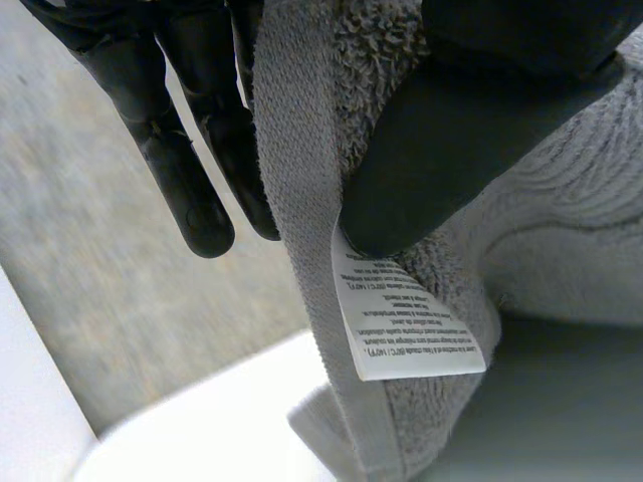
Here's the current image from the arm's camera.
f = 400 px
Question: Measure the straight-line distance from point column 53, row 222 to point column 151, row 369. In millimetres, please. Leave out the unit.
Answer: 240

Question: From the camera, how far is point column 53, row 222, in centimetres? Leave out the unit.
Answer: 52.3

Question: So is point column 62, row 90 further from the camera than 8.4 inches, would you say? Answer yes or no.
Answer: yes

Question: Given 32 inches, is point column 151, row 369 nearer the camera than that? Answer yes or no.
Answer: yes

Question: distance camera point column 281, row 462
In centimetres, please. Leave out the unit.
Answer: 33.9

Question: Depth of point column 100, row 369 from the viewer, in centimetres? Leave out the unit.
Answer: 54.5

